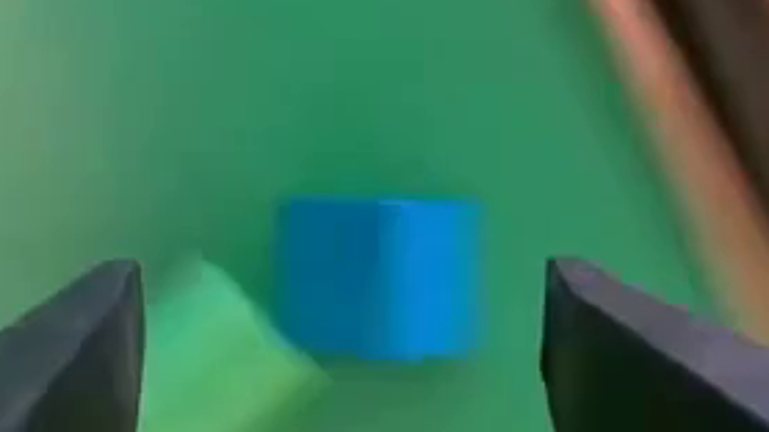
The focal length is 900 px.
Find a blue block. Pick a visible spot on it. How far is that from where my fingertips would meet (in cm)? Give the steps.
Where the fingertips would meet: pixel (349, 296), depth ~ 10.9 cm
Blue block: pixel (377, 258), depth ~ 17.1 cm
Ahead = object depth - fingertip depth = 17.1 - 10.9 = 6.2 cm
Right of the fingertips ~ 1.1 cm
Down from the fingertips ~ 0.4 cm
Straight-line distance = sqrt(ahead**2 + right**2 + down**2) = sqrt(6.2**2 + 1.1**2 + 0.4**2) = 6.3 cm
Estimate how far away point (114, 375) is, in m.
0.090
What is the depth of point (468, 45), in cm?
19.1
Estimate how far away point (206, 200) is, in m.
0.186
